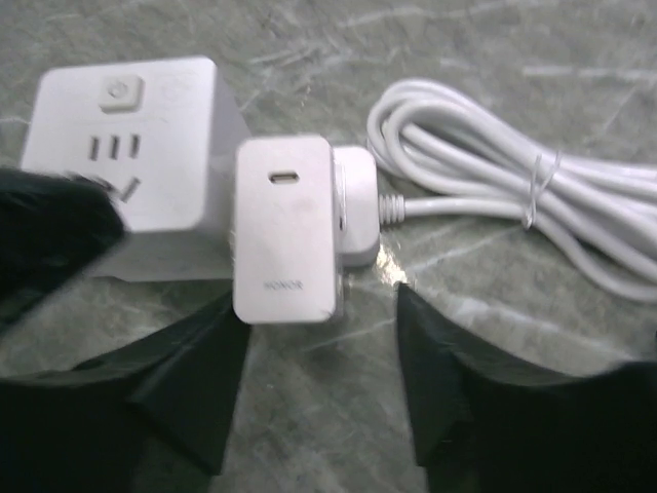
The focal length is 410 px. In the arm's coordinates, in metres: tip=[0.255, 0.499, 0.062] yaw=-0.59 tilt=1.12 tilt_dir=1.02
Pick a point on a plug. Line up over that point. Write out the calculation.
Plug: pixel (284, 231)
Going straight down, the gripper lands at: (321, 294)
Gap right in the picture ≈ -0.005 m
Gap up in the picture ≈ 0.013 m
Picture right, in the arm's axes = (cos(yaw), sin(yaw)) = (cos(-0.59), sin(-0.59)) = (0.831, -0.556)
Picture up, in the arm's axes = (-sin(yaw), cos(yaw)) = (0.556, 0.831)
Move = gap right × picture right + gap up × picture up = -0.005 × (0.831, -0.556) + 0.013 × (0.556, 0.831) = (0.003, 0.014) m
Goal = tip + move = (0.255, 0.499) + (0.003, 0.014) = (0.258, 0.513) m
Distance to move = √(0.003² + 0.014²) = 0.014 m
Lined up already (within 0.02 m)? 0.014 < 0.02, so yes
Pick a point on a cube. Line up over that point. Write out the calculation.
Cube: pixel (127, 153)
Going straight down, the gripper lands at: (321, 294)
Gap right in the picture ≈ -0.052 m
Gap up in the picture ≈ 0.037 m
Picture right, in the arm's axes = (cos(yaw), sin(yaw)) = (cos(-0.59), sin(-0.59)) = (0.831, -0.556)
Picture up, in the arm's axes = (-sin(yaw), cos(yaw)) = (0.556, 0.831)
Move = gap right × picture right + gap up × picture up = -0.052 × (0.831, -0.556) + 0.037 × (0.556, 0.831) = (-0.023, 0.060) m
Goal = tip + move = (0.255, 0.499) + (-0.023, 0.060) = (0.232, 0.559) m
Distance to move = √((-0.023)² + 0.060²) = 0.064 m
Lined up already (within 0.02 m)? 0.064 ≥ 0.02, so no
